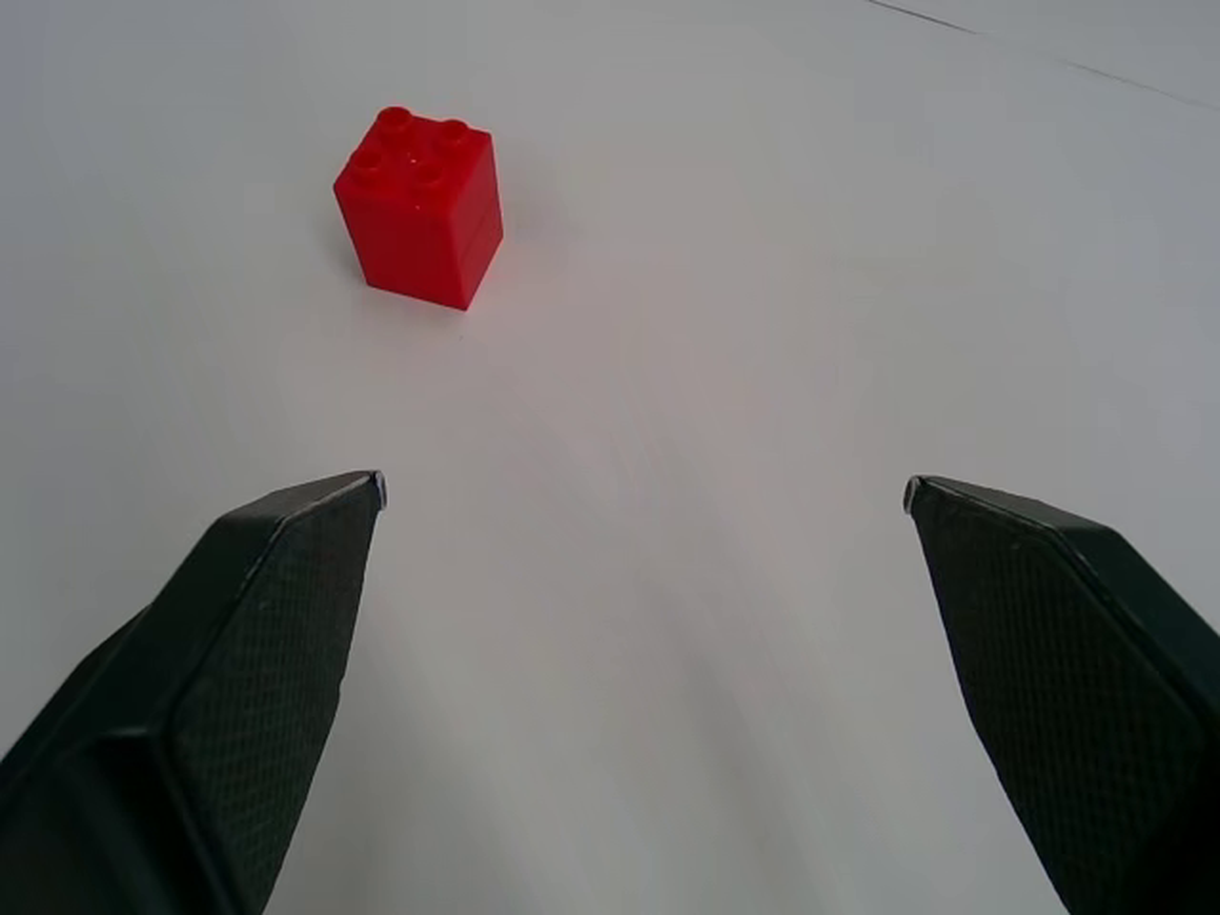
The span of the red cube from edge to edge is 47mm.
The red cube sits 184mm from the camera.
